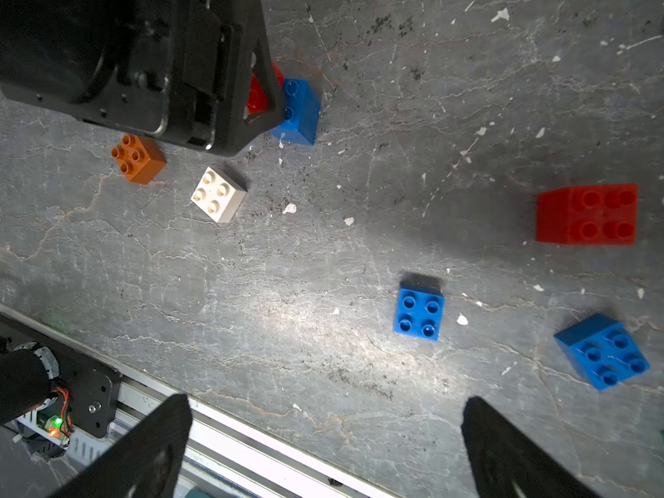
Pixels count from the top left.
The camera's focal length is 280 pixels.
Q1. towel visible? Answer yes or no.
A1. No

